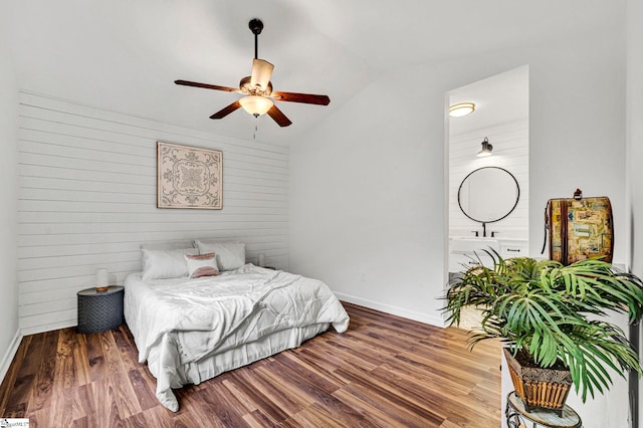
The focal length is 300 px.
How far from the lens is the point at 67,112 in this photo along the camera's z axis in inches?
130

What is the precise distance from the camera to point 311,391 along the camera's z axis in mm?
2135

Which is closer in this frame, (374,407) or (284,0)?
(374,407)

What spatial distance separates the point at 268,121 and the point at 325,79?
1195mm

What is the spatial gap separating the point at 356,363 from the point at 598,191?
2380 mm

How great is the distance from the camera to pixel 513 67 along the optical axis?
280 cm

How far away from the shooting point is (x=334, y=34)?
9.46 ft

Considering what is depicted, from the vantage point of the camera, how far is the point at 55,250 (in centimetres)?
322

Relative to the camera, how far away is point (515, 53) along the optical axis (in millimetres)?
2785

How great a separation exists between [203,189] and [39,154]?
175 cm

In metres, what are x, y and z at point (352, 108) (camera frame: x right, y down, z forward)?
(0.44, -1.50, 4.20)

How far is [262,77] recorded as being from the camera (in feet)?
7.88

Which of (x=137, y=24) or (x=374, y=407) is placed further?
(x=137, y=24)

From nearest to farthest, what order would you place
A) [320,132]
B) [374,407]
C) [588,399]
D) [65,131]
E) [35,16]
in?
[588,399] < [374,407] < [35,16] < [65,131] < [320,132]

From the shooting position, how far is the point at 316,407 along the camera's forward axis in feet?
6.43

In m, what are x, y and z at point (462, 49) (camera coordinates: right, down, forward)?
(1.38, -1.61, 2.89)

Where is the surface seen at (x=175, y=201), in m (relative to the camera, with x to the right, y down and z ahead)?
(-2.00, -0.17, 4.05)

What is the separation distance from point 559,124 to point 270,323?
3.04 m

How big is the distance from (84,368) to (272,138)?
373 cm

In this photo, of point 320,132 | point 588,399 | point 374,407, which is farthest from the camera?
point 320,132

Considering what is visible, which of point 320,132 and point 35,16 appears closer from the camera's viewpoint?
point 35,16

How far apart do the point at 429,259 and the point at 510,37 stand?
7.41 ft

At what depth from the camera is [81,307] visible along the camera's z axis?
10.3 feet
